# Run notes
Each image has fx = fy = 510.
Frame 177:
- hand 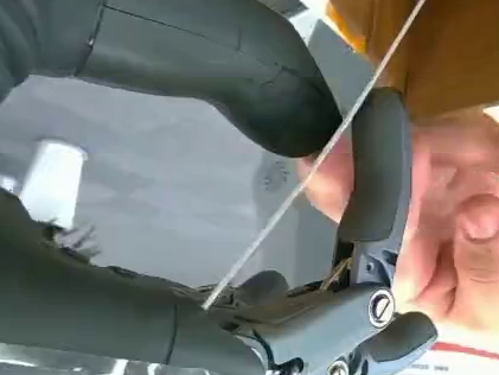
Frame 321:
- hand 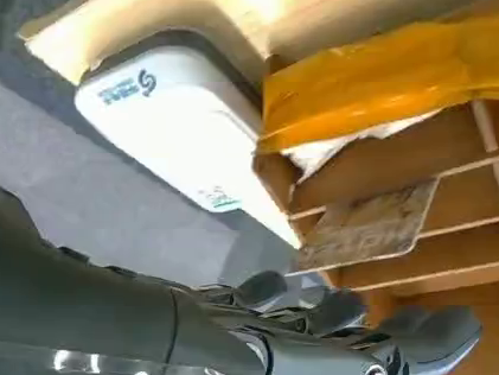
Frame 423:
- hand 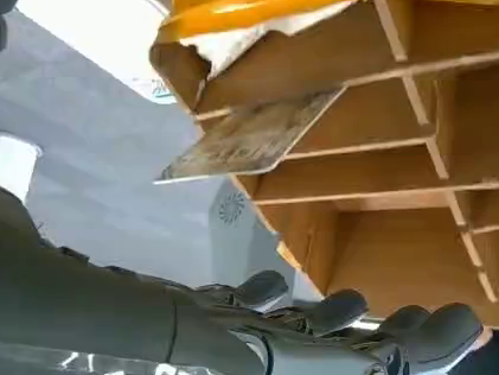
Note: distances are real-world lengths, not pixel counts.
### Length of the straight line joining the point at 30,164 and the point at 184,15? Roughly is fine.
I get 2.9 metres.

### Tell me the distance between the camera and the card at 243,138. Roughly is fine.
It's about 0.2 metres away.

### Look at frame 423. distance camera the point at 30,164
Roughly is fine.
Maybe 2.9 metres.

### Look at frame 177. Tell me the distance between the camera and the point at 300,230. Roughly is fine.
1.2 metres, roughly.

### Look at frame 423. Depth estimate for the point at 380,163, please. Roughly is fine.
Depth: 0.2 metres.

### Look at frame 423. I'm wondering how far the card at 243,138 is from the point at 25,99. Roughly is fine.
Estimated: 2.4 metres.

